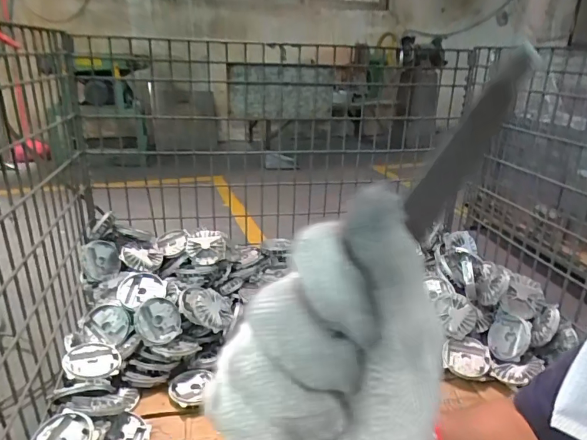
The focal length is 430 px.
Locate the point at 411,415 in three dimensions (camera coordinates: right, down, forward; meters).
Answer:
(0.049, 0.081, 0.178)

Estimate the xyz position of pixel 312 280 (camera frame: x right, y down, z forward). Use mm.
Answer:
(7, 24, 171)

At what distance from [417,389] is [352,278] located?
0.06 m

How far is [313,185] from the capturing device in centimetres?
136.9

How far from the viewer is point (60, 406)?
0.85 meters

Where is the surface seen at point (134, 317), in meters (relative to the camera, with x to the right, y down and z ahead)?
(-0.365, 0.225, 0.988)

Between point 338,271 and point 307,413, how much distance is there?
0.06m

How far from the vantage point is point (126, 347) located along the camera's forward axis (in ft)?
3.24

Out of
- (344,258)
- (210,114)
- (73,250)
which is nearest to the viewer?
(344,258)

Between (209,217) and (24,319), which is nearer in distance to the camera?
(24,319)

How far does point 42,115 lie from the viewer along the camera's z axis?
1.04 m

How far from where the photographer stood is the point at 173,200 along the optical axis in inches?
51.92

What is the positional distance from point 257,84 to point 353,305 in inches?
53.59

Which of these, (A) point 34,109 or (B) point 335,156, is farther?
(B) point 335,156

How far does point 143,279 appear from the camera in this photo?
1.08 m

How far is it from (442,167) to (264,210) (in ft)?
3.87

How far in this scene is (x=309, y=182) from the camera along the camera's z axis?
1362mm

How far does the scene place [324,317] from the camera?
171mm

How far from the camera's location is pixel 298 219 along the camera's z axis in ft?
4.68

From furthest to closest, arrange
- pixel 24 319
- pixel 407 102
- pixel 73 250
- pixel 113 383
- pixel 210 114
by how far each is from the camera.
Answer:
pixel 210 114 → pixel 407 102 → pixel 73 250 → pixel 113 383 → pixel 24 319

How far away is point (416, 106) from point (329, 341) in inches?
48.66

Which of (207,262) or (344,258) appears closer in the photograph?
(344,258)

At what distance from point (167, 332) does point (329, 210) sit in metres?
0.67
